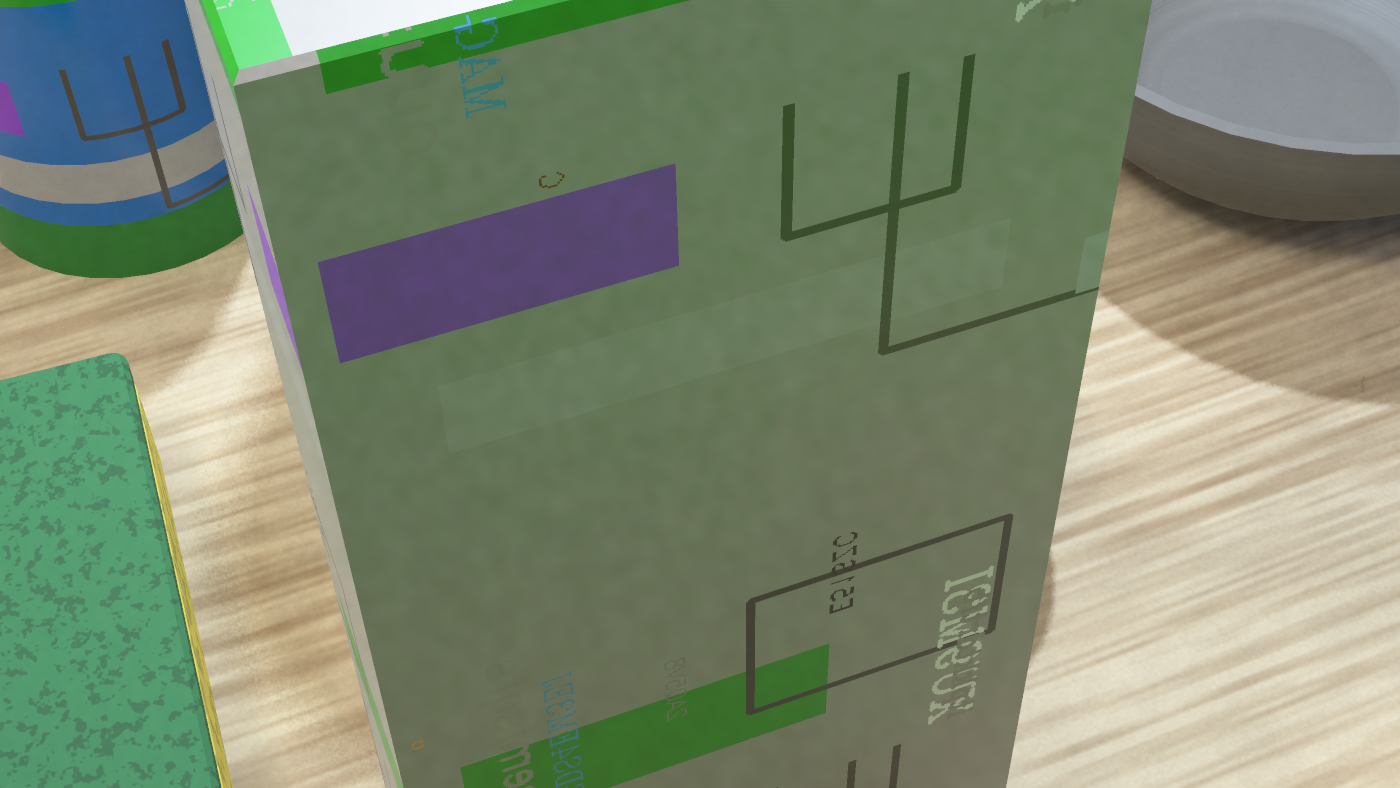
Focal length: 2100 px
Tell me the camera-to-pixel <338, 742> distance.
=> 35.5 centimeters
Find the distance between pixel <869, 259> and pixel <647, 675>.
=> 6.7 centimeters
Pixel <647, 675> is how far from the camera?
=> 25.4 centimeters
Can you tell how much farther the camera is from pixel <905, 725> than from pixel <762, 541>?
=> 4.5 centimeters
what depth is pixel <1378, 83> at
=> 45.3 centimeters
